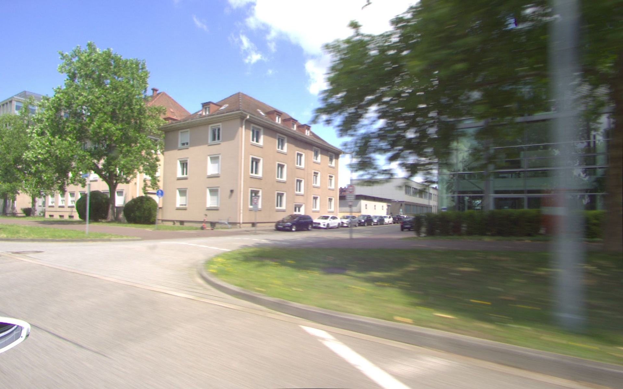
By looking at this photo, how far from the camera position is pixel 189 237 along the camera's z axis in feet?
66.0

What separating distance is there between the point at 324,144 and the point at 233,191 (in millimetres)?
19257

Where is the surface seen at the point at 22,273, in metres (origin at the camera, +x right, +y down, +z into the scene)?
(-6.62, 1.60, 7.28)

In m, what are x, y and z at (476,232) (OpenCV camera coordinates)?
(8.92, 1.68, 17.25)

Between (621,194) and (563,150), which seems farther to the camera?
(621,194)

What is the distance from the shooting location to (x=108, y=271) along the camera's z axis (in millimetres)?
7614

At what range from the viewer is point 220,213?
29822mm

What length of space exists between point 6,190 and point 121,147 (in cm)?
3223

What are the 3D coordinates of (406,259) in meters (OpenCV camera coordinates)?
(2.71, 1.64, 9.17)

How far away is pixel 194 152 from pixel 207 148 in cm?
196

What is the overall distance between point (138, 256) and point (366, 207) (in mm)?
47536

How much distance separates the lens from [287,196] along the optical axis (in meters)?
35.2

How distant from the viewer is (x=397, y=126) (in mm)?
8171

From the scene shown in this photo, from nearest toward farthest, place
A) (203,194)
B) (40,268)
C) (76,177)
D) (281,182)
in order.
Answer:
1. (40,268)
2. (76,177)
3. (203,194)
4. (281,182)

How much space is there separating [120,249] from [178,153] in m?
23.3

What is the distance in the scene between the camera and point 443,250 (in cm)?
1190

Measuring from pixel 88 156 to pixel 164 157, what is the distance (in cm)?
1075

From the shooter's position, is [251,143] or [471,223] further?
[251,143]

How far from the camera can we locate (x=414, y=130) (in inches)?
356

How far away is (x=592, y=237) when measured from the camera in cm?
1477

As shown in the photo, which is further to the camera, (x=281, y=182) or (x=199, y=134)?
(x=281, y=182)

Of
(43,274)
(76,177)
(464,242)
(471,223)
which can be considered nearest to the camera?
(43,274)

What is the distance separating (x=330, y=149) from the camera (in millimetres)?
42877
